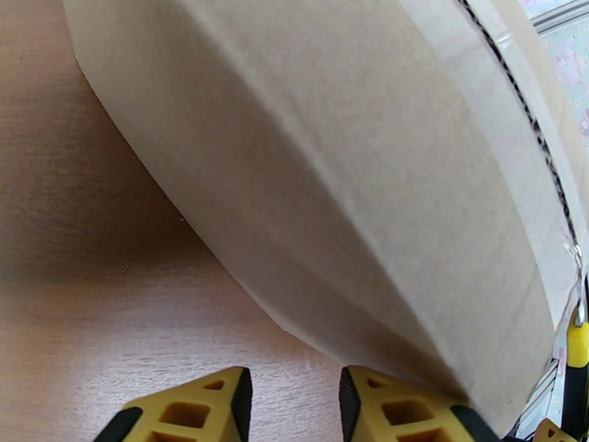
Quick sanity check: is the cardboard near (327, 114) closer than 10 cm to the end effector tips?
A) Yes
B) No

A)

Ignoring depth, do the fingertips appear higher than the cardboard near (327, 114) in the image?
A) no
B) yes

A)

